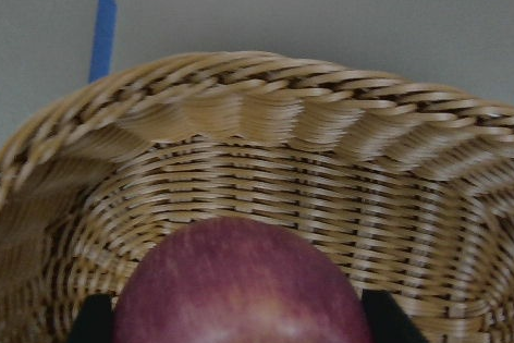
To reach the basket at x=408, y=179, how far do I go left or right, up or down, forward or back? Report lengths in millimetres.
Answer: right 94; up 22; forward 98
